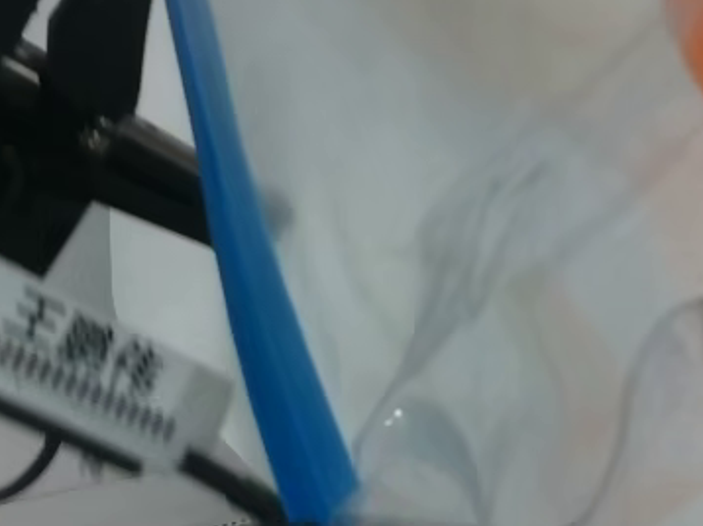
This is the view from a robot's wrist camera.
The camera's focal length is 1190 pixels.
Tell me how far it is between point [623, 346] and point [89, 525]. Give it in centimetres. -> About 116.8 cm.
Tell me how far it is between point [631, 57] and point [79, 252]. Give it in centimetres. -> About 62.2 cm.
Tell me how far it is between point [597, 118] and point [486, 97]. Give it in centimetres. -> About 5.3 cm.
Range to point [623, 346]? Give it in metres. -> About 0.352 m.
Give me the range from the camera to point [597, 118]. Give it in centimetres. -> About 35.0 cm.
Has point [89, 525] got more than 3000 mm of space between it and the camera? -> No.
